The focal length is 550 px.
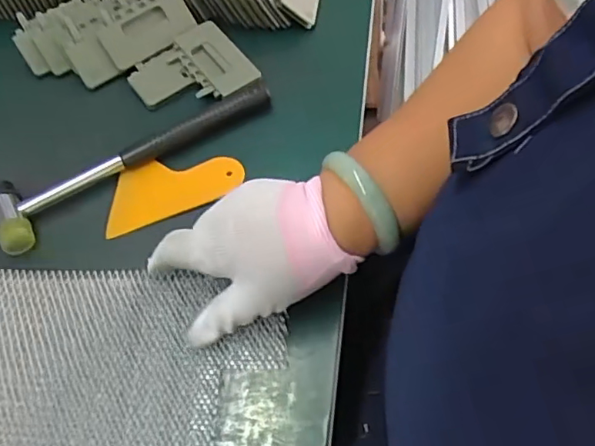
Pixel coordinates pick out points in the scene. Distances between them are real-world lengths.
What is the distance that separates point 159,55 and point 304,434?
0.342 meters

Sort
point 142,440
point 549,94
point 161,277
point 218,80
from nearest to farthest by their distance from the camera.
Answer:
point 549,94 → point 142,440 → point 161,277 → point 218,80

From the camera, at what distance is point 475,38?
13.88 inches

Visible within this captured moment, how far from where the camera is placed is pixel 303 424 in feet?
1.116

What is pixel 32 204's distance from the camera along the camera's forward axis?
0.411 meters

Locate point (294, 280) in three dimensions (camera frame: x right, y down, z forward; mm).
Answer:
(-2, 34, 333)

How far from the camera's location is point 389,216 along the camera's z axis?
1.090ft

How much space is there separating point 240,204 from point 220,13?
249 mm

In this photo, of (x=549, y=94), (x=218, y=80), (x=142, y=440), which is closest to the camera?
(x=549, y=94)

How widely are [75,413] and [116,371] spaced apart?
0.034 metres

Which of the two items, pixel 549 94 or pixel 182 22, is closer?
pixel 549 94

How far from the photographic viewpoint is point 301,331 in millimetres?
365

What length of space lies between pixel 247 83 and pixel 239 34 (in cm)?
7.4

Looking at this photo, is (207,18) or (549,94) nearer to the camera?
(549,94)

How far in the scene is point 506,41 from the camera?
0.340 m

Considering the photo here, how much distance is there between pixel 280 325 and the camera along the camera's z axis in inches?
14.33

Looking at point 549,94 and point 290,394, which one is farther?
point 290,394

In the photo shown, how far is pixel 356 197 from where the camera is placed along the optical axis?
0.335 m

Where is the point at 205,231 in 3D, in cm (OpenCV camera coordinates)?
(-5.6, 0.5, 33.3)

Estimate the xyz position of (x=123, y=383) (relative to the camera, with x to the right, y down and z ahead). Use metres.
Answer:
(-0.112, 0.102, 0.357)

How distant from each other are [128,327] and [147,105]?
19.8cm

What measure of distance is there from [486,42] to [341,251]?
161 millimetres

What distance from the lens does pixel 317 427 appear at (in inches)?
13.34
